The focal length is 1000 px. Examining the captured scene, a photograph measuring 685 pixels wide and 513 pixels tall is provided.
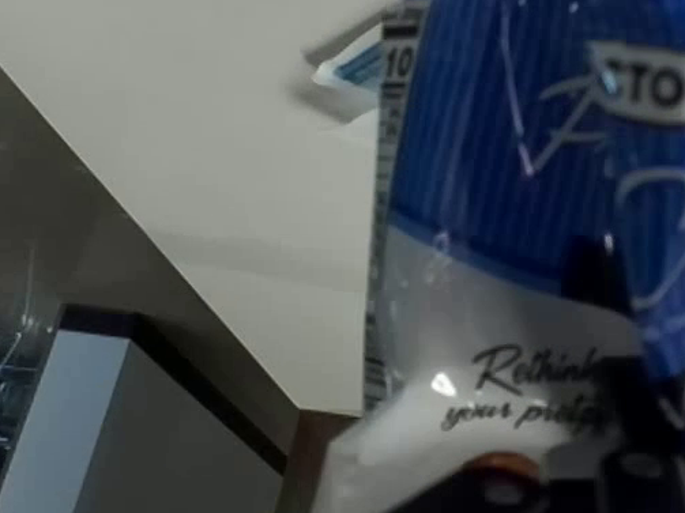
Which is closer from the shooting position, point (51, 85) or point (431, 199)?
point (431, 199)

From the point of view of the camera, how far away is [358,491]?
0.151m

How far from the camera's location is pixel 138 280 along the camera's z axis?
320.7 cm

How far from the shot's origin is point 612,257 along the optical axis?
0.141 m

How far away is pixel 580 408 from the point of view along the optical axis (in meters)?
0.148

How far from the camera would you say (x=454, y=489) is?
0.118 meters

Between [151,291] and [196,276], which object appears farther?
[151,291]

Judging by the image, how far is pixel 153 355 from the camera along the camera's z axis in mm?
3534

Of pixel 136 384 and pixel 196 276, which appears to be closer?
pixel 196 276

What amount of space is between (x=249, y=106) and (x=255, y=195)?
0.077 m

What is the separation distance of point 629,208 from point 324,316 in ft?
1.605

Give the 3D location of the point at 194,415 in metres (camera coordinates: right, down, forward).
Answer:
(-0.540, 0.592, 3.748)

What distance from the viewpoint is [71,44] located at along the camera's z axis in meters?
0.399

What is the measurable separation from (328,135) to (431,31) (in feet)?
0.882

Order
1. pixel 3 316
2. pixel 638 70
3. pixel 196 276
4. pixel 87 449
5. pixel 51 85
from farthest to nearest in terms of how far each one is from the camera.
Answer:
pixel 3 316 → pixel 87 449 → pixel 196 276 → pixel 51 85 → pixel 638 70

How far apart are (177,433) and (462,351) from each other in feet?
11.826

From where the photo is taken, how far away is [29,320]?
3.802 meters

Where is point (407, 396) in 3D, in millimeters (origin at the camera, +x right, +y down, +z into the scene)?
(10, 22, 155)

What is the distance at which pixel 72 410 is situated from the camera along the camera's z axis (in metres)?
3.298

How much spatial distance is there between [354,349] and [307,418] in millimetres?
192

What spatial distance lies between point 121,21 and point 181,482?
346.4cm

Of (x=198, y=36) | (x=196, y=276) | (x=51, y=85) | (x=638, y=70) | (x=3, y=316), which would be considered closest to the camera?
(x=638, y=70)

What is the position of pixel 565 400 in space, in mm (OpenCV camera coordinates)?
(34, 22, 149)
